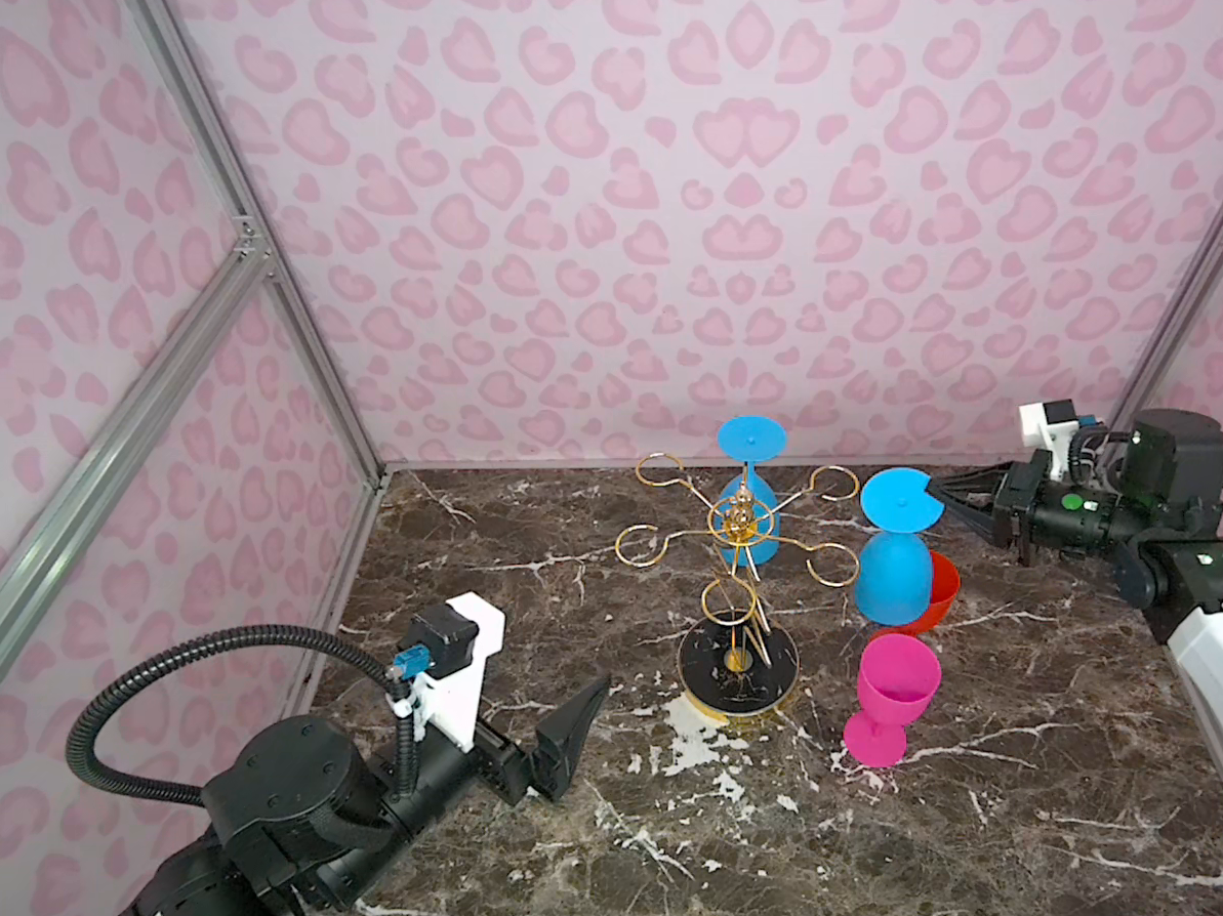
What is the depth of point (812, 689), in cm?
97.7
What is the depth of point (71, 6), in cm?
69.6
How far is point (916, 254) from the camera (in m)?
1.000
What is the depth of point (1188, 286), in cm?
100.7
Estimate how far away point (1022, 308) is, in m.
1.062
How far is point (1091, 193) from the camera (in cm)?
93.9
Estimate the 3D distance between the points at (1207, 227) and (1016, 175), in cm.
26.6
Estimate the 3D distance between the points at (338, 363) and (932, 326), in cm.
85.2
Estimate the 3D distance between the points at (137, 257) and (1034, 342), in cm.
110.3
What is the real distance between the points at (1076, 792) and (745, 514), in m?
0.523
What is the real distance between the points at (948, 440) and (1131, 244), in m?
0.373
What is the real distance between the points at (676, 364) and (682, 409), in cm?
8.0
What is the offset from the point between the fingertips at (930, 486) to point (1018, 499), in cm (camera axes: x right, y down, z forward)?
4.4, 1.6, -9.2
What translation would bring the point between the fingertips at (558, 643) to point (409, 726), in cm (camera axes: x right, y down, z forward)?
-5.6, 2.5, -13.7
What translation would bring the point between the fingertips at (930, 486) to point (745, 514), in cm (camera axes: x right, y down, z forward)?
-17.0, 2.6, 3.9
